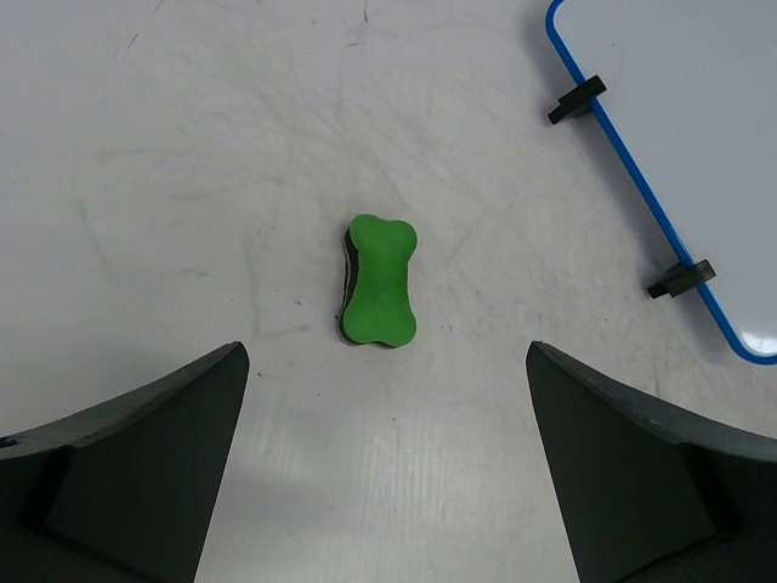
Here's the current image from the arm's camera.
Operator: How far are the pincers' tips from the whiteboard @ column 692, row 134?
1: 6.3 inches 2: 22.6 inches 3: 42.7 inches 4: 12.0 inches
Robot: 4
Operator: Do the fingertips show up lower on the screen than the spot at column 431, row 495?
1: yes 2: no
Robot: 2
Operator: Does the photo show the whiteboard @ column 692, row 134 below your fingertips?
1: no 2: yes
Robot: 1
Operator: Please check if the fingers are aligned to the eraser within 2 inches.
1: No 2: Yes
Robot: 1
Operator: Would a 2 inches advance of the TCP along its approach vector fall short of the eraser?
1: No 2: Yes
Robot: 2
